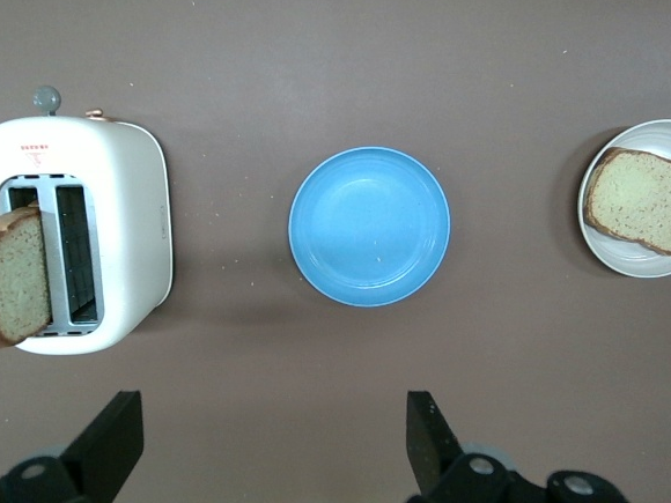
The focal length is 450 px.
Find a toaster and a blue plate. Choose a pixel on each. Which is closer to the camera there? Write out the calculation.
Toaster: pixel (94, 170), depth ≈ 39.5 cm
Blue plate: pixel (368, 224), depth ≈ 56.6 cm
Comparison: 39.5 < 56.6
Closer to the camera: toaster
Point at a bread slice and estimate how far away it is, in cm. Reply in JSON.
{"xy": [4, 283], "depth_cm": 35.3}
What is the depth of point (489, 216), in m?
0.57
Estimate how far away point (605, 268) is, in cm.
58.9
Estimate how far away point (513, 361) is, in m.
0.61
